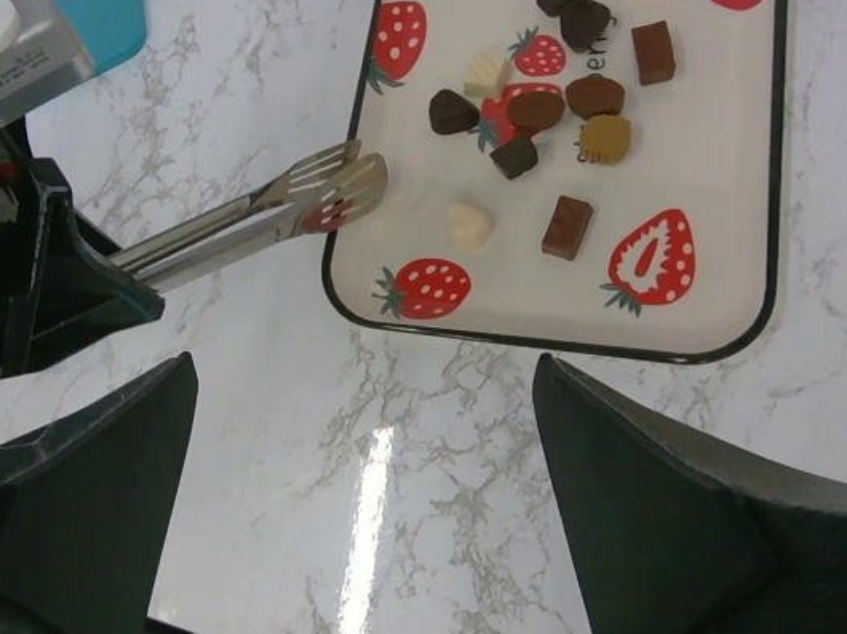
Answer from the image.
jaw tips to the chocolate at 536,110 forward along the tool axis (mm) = 261
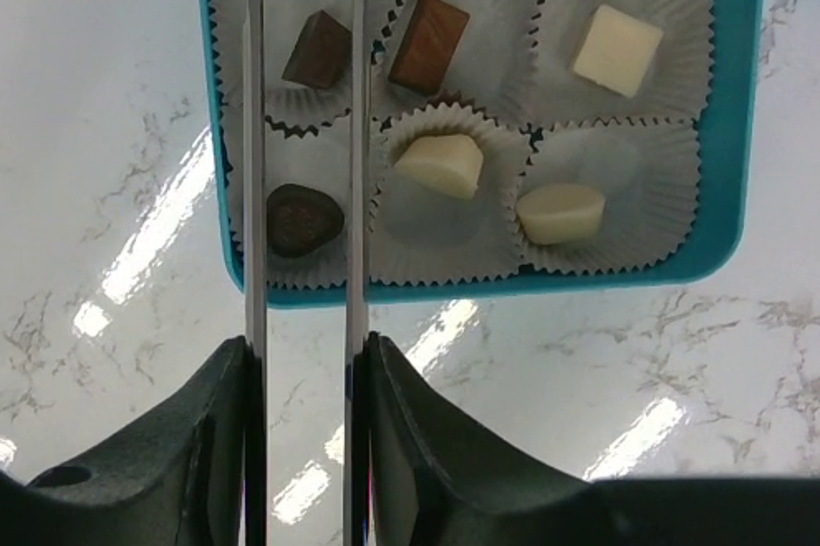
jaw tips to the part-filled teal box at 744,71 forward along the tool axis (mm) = 111
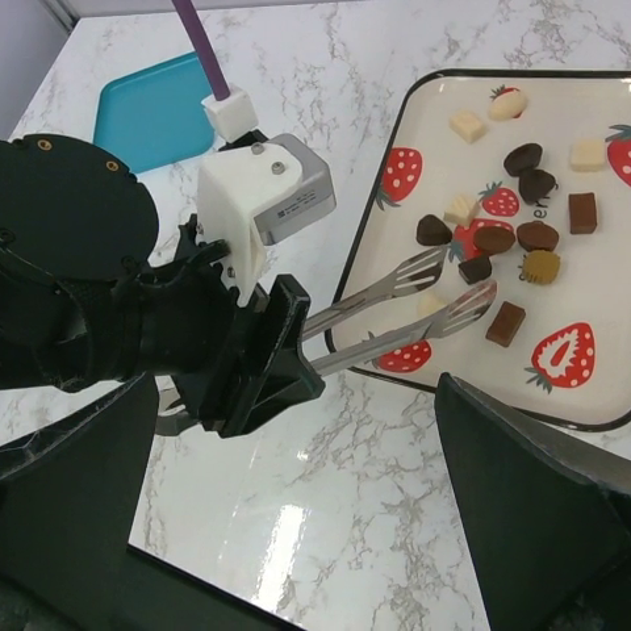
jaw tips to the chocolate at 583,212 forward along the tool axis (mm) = 278
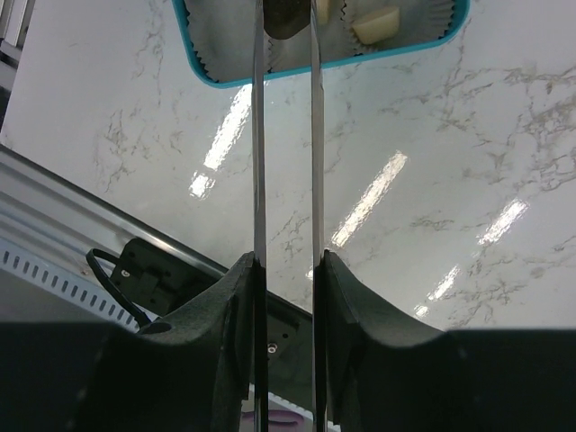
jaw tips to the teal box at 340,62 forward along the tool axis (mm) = 142
